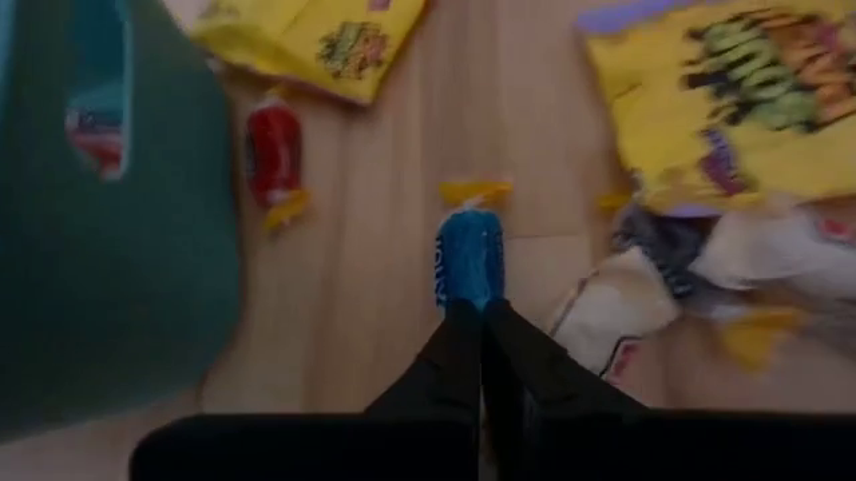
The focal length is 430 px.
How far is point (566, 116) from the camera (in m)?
0.129
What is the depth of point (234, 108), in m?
0.153
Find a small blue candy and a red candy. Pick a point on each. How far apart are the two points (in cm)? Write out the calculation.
Small blue candy: pixel (467, 261), depth: about 11.2 cm
Red candy: pixel (274, 151), depth: about 13.6 cm
Difference across the image: about 6.7 cm
Depth difference = 13.6 - 11.2 = 2.4 cm
Straight-line distance = sqrt(difference across the image^2 + depth difference^2) = sqrt(6.7^2 + 2.4^2) = 7.1 cm
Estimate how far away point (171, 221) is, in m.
0.107
